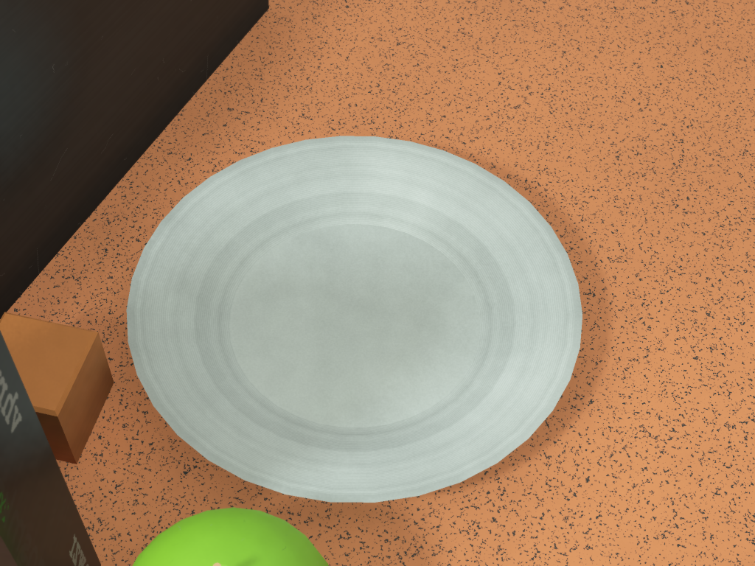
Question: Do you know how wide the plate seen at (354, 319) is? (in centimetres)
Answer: The real width of the plate seen at (354, 319) is roughly 18.2 cm.

